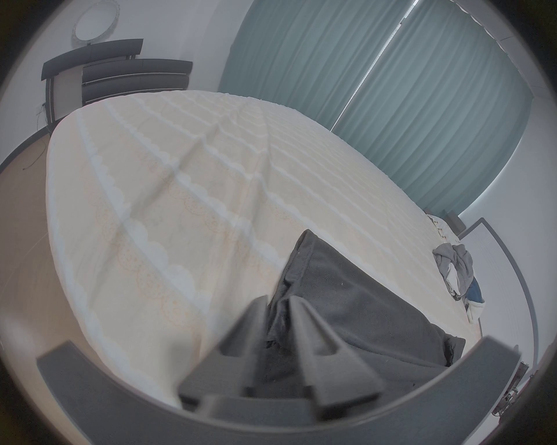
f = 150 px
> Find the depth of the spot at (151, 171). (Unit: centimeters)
Its depth is about 13.8 cm.
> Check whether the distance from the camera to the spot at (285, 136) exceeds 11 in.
yes
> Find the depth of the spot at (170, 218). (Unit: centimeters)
Estimated at 12.3 cm.
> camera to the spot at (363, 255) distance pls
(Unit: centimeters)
Somewhere near 20.9 cm.
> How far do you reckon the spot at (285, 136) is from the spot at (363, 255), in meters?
They're about 0.373 m apart.
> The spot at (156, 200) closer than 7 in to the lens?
yes
